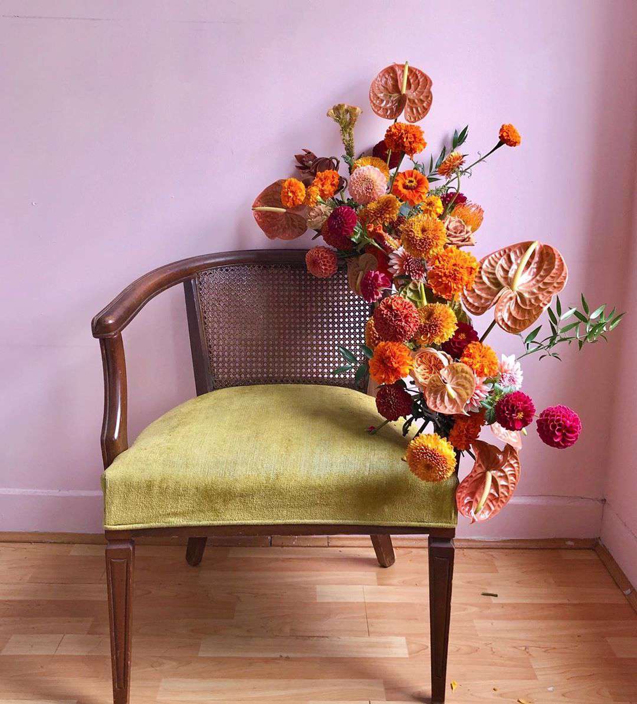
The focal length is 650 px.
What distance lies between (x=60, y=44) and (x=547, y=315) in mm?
1295

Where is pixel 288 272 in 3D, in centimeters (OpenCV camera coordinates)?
(-7, -18, 148)

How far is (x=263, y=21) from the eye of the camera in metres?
1.44

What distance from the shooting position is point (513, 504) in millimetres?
1690

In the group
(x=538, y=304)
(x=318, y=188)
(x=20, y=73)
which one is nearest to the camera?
(x=538, y=304)

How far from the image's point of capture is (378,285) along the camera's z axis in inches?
43.0

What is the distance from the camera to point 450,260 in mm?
1024

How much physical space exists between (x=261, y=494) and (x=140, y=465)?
21cm

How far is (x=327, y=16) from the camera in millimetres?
1434

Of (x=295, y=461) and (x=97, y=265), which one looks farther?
(x=97, y=265)

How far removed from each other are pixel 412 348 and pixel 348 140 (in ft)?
1.84

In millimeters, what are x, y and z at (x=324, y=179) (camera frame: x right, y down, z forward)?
(12, -332, 1243)

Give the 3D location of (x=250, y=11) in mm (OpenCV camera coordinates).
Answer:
(-149, -753, 1431)

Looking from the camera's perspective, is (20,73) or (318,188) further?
(20,73)

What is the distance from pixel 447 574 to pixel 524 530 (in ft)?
2.25

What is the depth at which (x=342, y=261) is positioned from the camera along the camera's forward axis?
1403mm

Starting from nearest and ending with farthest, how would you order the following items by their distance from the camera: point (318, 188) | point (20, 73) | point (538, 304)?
point (538, 304) < point (318, 188) < point (20, 73)

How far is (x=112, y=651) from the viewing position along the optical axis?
1109 millimetres

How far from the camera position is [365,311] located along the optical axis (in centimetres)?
146

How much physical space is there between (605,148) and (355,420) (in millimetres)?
895

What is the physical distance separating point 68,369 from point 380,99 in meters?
0.99

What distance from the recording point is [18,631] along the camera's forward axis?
1.36 meters
